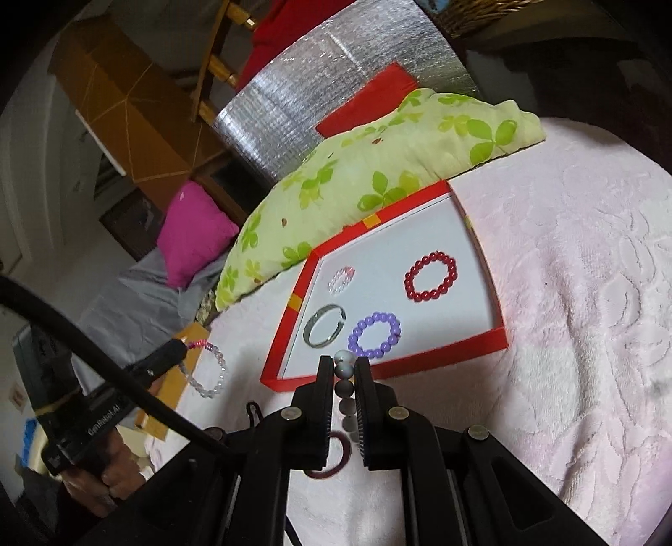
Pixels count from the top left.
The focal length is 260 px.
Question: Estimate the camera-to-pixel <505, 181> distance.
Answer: 29.0cm

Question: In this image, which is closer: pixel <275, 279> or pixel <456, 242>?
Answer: pixel <456, 242>

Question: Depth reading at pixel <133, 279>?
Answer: 84.1cm

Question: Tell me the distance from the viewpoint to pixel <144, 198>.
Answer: 349.5cm

